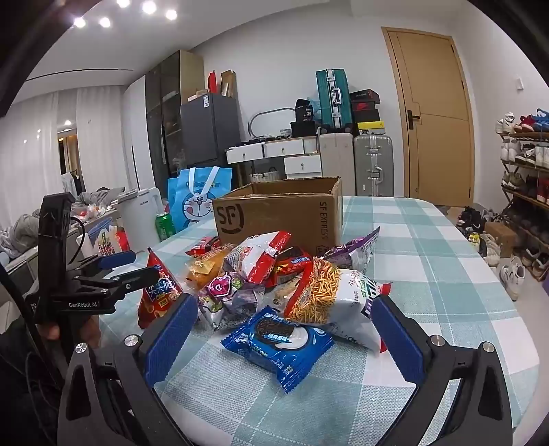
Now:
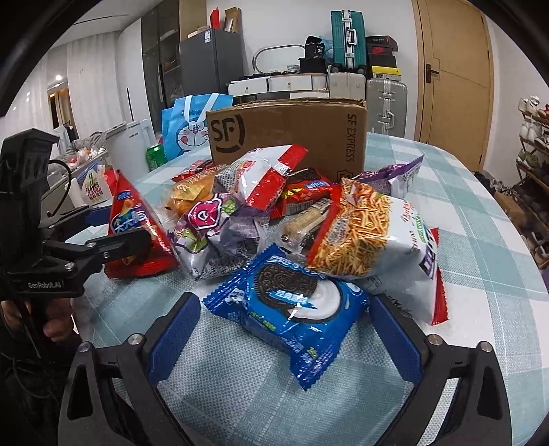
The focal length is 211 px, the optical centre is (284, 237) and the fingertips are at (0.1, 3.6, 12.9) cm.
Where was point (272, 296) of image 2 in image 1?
[265, 337]
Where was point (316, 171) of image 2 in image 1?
[299, 248]
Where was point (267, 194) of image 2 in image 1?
[261, 272]
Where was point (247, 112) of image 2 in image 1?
[245, 202]
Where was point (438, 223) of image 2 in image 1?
[400, 276]
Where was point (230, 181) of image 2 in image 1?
[235, 262]
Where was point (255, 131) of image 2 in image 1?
[251, 218]
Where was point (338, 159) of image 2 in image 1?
[315, 237]
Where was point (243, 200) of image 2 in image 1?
[245, 277]
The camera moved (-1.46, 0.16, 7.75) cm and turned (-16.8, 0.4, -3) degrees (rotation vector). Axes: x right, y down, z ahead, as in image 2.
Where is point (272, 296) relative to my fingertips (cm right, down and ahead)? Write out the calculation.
In image 1: (265, 337)
Lens distortion: too large to triangulate
Estimated depth ≈ 11.1 cm
Right of the camera = (x − centre x) × depth / focal length = (272 − 284) × 11.1 / 211 = -0.6 cm
Down from the camera = (y − centre y) × depth / focal length = (296 − 237) × 11.1 / 211 = 3.1 cm
Offset = (right, down, depth) − fingertips = (-0.6, 3.1, 11.1) − (0.1, 3.6, 12.9) = (-0.7, -0.5, -1.8) cm
Would the fingertips close on that exact spot? yes
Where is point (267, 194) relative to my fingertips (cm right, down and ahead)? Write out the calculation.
In image 1: (261, 272)
Lens distortion: too large to triangulate
Estimated depth ≈ 16.4 cm
Right of the camera = (x − centre x) × depth / focal length = (267 − 284) × 16.4 / 211 = -1.3 cm
Down from the camera = (y − centre y) × depth / focal length = (194 − 237) × 16.4 / 211 = -3.3 cm
Offset = (right, down, depth) − fingertips = (-1.3, -3.3, 16.4) − (0.1, 3.6, 12.9) = (-1.4, -6.9, 3.5) cm
Would the fingertips close on that exact spot? no
